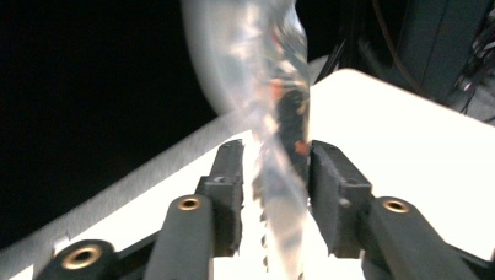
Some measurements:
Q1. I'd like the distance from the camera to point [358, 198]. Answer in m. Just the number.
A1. 0.072

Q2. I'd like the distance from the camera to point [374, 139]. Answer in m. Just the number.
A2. 0.338

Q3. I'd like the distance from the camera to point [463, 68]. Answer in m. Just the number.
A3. 1.062

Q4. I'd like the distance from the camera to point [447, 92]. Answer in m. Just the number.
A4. 1.150

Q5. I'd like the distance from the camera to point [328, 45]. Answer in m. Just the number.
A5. 1.246

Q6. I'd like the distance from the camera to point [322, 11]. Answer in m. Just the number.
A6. 1.128

